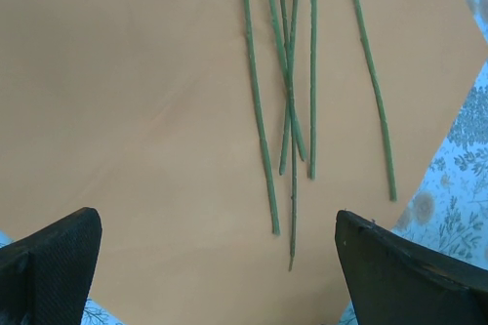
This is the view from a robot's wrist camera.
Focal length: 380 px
[INFO] left or right the paper at (100,81): left
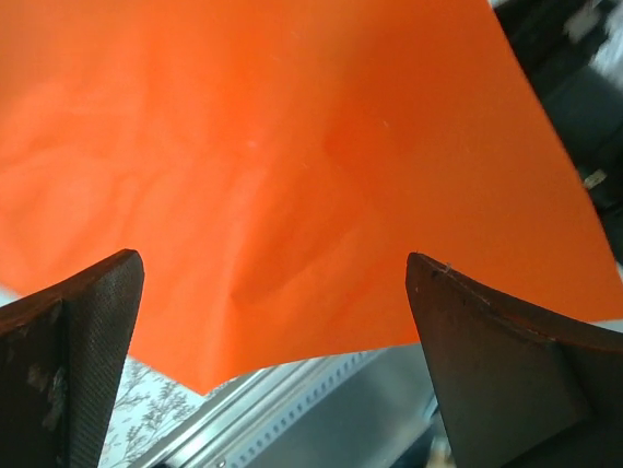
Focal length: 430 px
[INFO] left or right the paper at (251,107): left
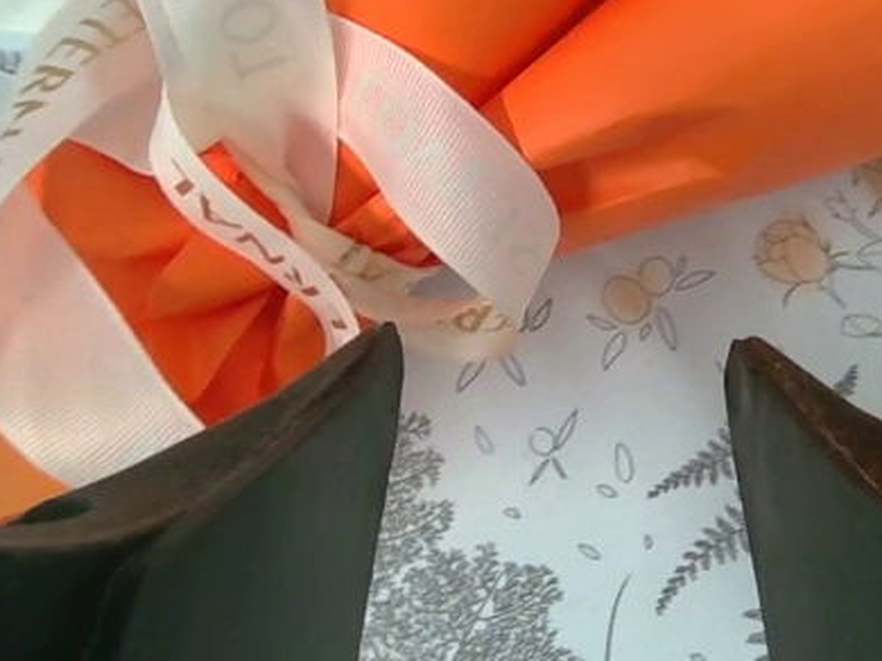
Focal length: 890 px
[INFO] left or right the ribbon knot at (272,189): left
